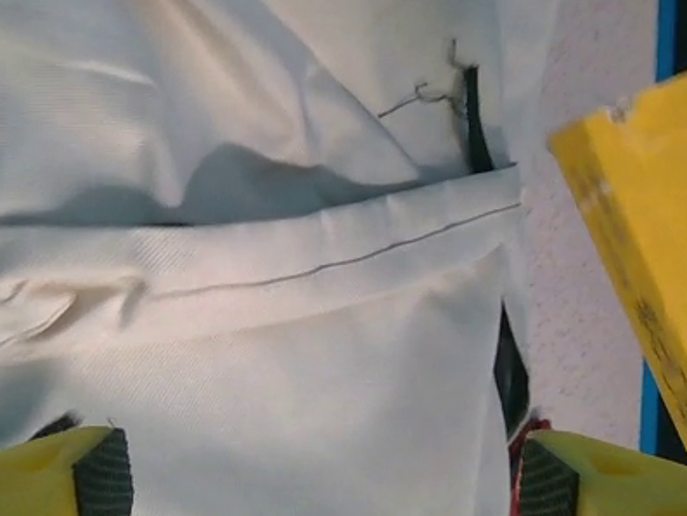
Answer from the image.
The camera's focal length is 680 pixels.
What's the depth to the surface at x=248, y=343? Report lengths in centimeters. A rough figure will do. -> I'd say 22 cm.
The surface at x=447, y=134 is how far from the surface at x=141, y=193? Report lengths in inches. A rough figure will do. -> It comes to 6 in.
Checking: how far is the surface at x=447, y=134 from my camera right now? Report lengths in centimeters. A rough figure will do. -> About 28 cm from the camera.
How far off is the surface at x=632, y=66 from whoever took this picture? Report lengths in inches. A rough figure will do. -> Approximately 20 in.
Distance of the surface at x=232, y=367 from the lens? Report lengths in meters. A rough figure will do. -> The camera is 0.22 m from the surface at x=232, y=367.
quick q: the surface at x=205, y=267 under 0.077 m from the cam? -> no
